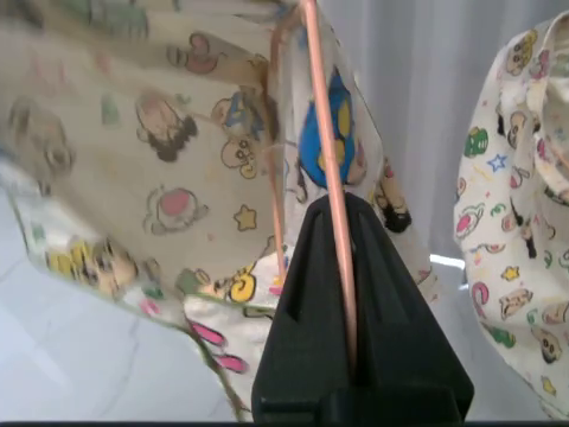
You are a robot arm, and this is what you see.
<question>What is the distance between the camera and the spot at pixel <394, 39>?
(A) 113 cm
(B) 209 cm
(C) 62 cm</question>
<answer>A</answer>
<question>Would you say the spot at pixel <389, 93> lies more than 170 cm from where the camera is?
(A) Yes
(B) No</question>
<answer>B</answer>
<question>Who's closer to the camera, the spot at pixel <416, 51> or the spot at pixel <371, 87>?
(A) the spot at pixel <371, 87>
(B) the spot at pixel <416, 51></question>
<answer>B</answer>
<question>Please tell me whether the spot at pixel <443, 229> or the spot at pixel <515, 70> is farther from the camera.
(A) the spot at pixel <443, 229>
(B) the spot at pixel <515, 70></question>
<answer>A</answer>
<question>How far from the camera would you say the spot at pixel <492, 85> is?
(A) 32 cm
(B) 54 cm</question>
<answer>B</answer>
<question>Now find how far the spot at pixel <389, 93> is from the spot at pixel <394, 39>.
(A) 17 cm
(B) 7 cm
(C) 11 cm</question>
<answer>A</answer>
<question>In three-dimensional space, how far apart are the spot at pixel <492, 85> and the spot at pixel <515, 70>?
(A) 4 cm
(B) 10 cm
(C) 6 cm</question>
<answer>C</answer>
